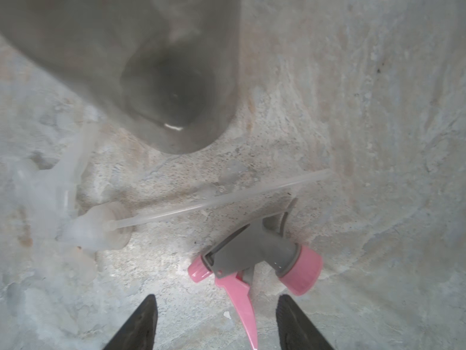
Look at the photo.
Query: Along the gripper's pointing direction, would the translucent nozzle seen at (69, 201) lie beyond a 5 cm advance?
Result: Yes
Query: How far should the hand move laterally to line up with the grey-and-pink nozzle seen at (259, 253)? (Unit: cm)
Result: Right by 2.9 cm
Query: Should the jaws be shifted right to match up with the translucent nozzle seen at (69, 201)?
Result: No
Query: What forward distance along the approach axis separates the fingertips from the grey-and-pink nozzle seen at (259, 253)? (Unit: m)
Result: About 0.045 m
